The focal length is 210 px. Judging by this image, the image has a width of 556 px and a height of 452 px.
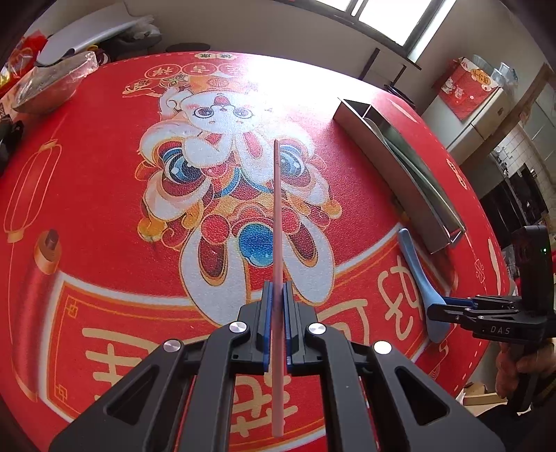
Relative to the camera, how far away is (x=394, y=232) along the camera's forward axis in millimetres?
232

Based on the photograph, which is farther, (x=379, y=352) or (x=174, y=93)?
(x=174, y=93)

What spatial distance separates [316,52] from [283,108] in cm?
116.9

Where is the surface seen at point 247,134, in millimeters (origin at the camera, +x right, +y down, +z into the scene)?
(-34, -115, 236)

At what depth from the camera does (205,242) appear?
0.533 feet

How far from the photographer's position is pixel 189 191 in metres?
0.180

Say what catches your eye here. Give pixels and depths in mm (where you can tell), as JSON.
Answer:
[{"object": "plastic-wrapped bowl", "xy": [52, 83]}, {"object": "red printed mat", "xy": [104, 194], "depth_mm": 151}, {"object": "steel tray", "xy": [392, 170], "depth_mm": 256}, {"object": "pink chopstick", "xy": [278, 222], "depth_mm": 148}]

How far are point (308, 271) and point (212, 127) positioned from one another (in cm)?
19.6

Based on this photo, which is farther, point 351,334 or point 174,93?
point 174,93

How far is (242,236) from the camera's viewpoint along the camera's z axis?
0.572 ft

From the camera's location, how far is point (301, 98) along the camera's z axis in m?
0.326

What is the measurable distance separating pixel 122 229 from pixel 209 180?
9.2 cm

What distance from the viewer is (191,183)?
0.184 m

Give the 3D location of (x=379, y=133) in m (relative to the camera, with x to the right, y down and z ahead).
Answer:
(0.169, -0.160, 0.295)

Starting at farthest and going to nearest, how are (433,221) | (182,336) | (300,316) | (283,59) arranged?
(283,59), (433,221), (182,336), (300,316)

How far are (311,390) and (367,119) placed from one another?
370 mm

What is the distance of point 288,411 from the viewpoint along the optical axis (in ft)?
0.383

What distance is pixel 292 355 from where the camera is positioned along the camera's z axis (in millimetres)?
66
